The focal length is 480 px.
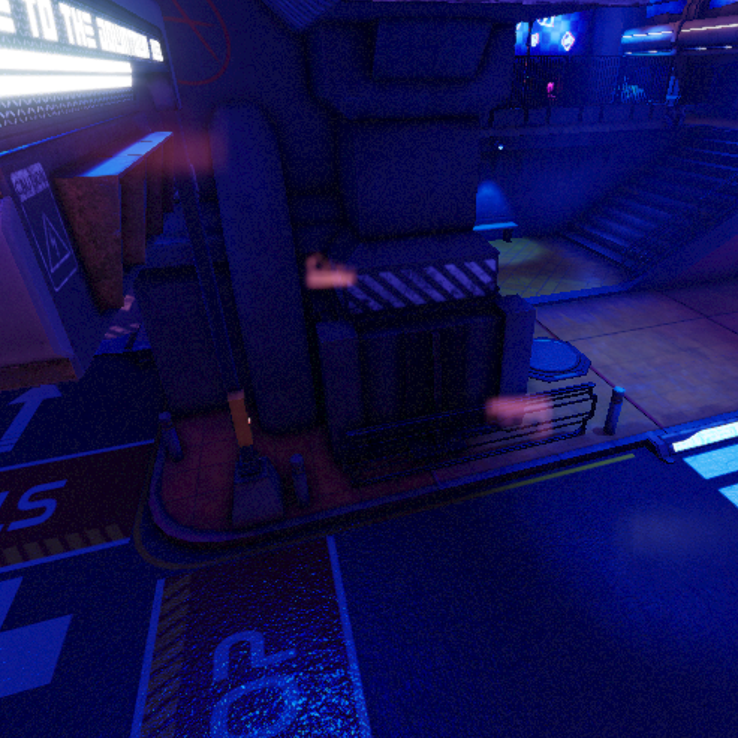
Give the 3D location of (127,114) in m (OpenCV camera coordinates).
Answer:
(-1.59, -1.70, 3.23)

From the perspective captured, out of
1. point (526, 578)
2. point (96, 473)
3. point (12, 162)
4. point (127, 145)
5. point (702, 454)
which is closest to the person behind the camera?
point (12, 162)

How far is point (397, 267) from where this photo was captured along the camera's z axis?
8264 millimetres

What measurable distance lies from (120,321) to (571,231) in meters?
18.1

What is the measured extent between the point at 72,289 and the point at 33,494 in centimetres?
963

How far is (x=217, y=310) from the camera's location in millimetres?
6676

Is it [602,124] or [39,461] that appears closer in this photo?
[39,461]

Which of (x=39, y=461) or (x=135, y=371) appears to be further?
(x=135, y=371)

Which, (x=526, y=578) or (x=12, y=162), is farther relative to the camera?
(x=526, y=578)

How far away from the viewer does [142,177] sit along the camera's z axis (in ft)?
7.82

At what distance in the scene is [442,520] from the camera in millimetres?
8395

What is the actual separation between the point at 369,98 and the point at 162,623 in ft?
26.5

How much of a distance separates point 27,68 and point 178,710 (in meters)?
7.01

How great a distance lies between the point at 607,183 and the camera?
19959 mm

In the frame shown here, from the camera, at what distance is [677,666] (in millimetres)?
6147

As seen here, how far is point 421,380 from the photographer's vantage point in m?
8.95

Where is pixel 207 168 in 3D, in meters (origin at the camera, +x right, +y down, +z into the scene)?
(-2.97, -3.77, 8.97)

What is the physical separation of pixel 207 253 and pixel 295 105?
4.24 meters

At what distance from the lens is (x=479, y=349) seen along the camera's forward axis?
8.98 meters

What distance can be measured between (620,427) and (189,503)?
8503 mm

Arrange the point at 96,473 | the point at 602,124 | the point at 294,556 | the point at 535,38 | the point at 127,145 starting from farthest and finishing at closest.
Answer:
the point at 535,38, the point at 602,124, the point at 96,473, the point at 294,556, the point at 127,145

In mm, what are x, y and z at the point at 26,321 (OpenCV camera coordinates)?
(-1097, -164, 1649)

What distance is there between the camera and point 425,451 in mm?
9371
